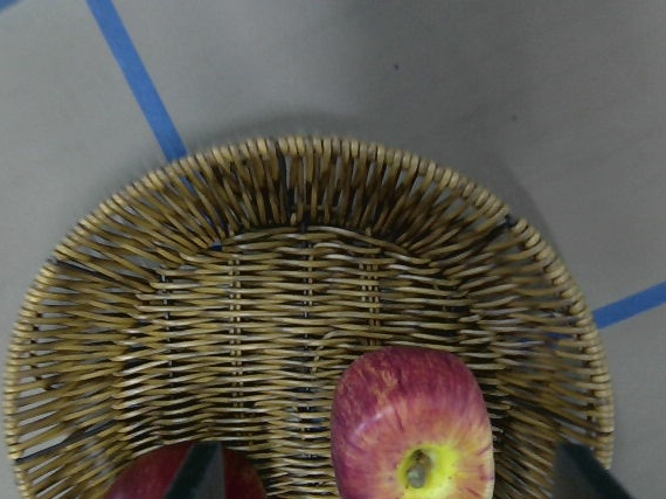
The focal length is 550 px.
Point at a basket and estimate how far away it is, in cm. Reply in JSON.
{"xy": [205, 309], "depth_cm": 24.8}
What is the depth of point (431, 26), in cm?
22.5
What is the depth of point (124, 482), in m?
0.239
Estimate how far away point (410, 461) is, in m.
0.201
